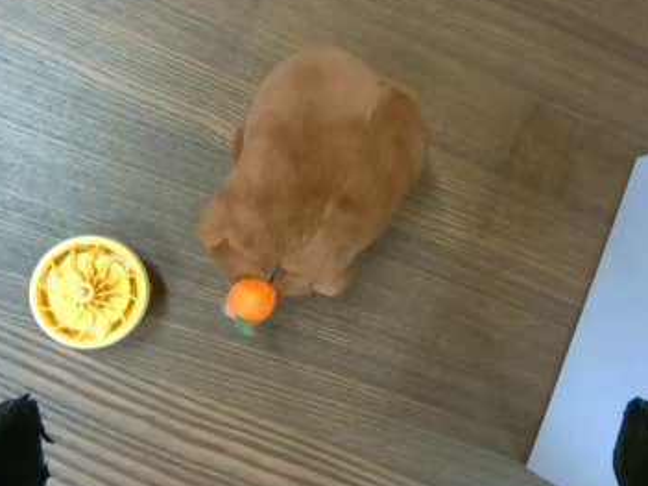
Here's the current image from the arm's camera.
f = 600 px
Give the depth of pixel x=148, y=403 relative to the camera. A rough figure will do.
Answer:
30cm
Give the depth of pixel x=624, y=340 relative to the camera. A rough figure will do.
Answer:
29cm
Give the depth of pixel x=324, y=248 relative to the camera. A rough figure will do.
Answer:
24cm
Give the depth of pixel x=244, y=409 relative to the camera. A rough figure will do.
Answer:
30cm
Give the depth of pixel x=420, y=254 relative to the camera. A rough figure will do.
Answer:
32cm
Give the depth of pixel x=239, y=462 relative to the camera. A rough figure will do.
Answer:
30cm
